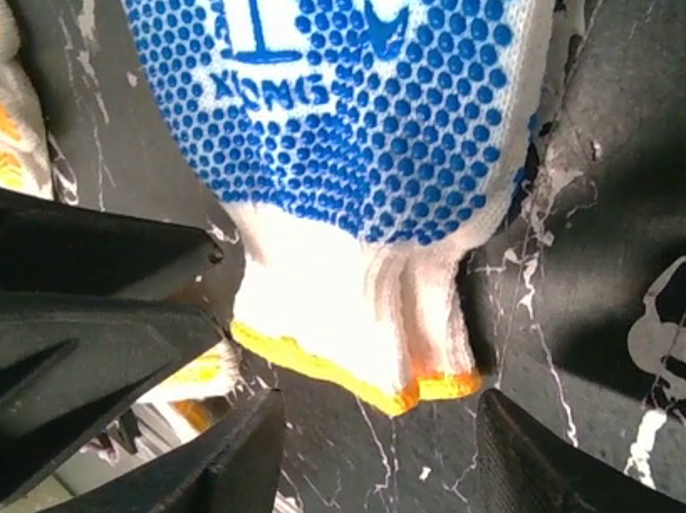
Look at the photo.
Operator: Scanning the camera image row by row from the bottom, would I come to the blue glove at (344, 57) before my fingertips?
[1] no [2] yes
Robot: [1] no
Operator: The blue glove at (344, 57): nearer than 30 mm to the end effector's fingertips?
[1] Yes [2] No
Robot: [2] No
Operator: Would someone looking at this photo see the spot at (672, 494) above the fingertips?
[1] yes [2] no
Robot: [2] no
